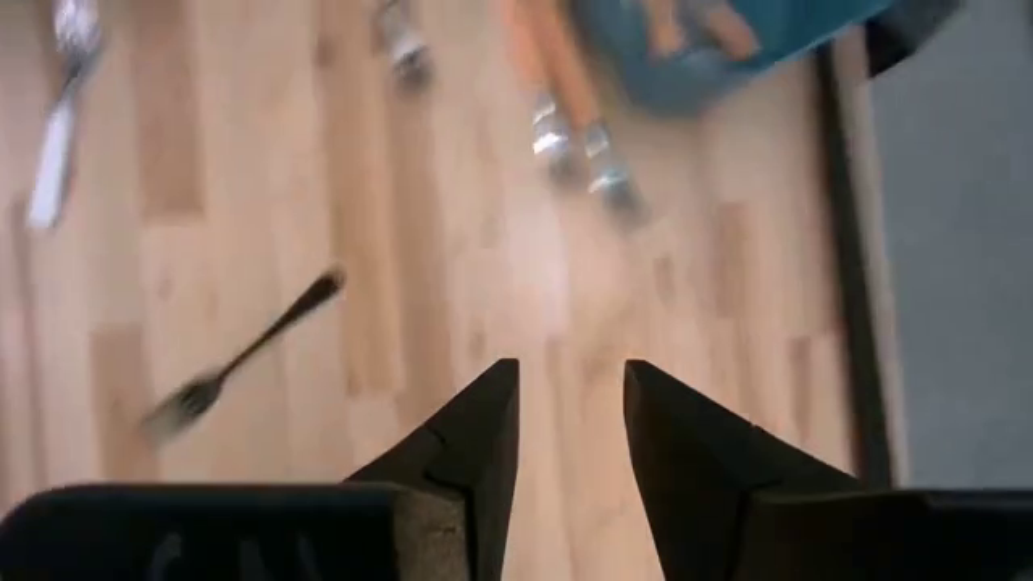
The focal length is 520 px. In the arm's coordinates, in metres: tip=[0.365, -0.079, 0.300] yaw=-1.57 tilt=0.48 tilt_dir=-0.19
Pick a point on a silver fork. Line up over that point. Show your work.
Silver fork: pixel (44, 202)
Where the gripper would land: (497, 358)
Error right in the image ≈ -0.325 m
Error up in the image ≈ 0.108 m
Image right, in the arm's axes = (cos(yaw), sin(yaw)) = (cos(-1.57), sin(-1.57)) = (0.001, -1.000)
Image up, in the arm's axes = (-sin(yaw), cos(yaw)) = (1.000, 0.001)
Move = error right * image right + error up * image up = -0.325 * (0.001, -1.000) + 0.108 * (1.000, 0.001) = (0.108, 0.325) m
Goal = tip + move = (0.365, -0.079) + (0.108, 0.325) = (0.473, 0.246) m
Distance to move = sqrt(0.108^2 + 0.325^2) = 0.342 m
Lined up to begin with (within 0.02 m)? 0.342 >= 0.02, so no
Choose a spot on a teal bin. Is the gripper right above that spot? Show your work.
Teal bin: pixel (675, 83)
Where the gripper would land: (497, 358)
Error right in the image ≈ 0.135 m
Error up in the image ≈ 0.214 m
Image right, in the arm's axes = (cos(yaw), sin(yaw)) = (cos(-1.57), sin(-1.57)) = (0.001, -1.000)
Image up, in the arm's axes = (-sin(yaw), cos(yaw)) = (1.000, 0.001)
Move = error right * image right + error up * image up = 0.135 * (0.001, -1.000) + 0.214 * (1.000, 0.001) = (0.214, -0.135) m
Goal = tip + move = (0.365, -0.079) + (0.214, -0.135) = (0.579, -0.214) m
Distance to move = sqrt(0.214^2 + (-0.135)^2) = 0.253 m
Lined up (within 0.02 m)? 0.253 >= 0.02, so no
